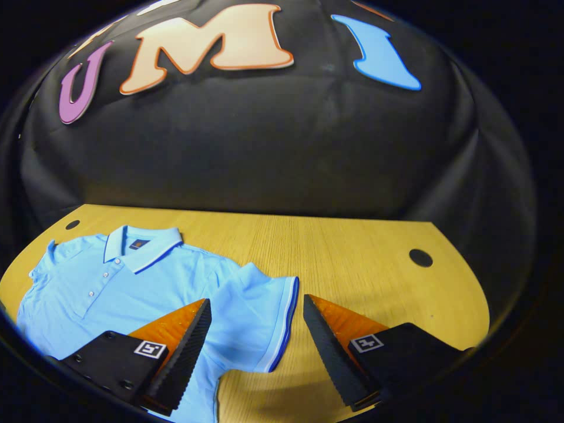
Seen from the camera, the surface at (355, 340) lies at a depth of 6.8 centimeters.
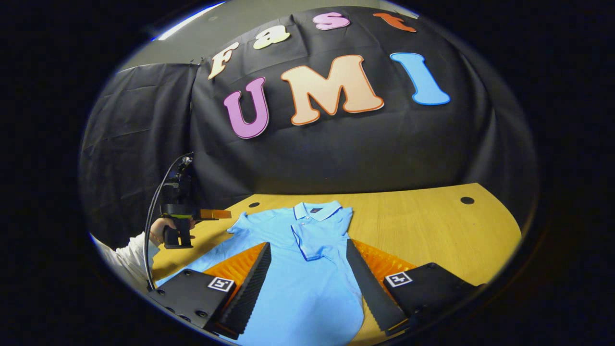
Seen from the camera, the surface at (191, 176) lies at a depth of 76.6 centimeters.
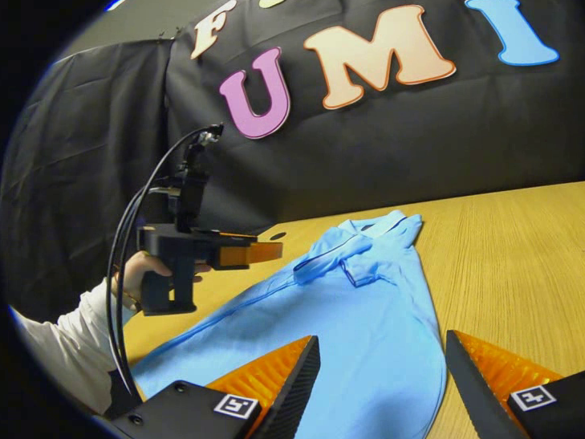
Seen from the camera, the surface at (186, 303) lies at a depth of 27.3 centimeters.
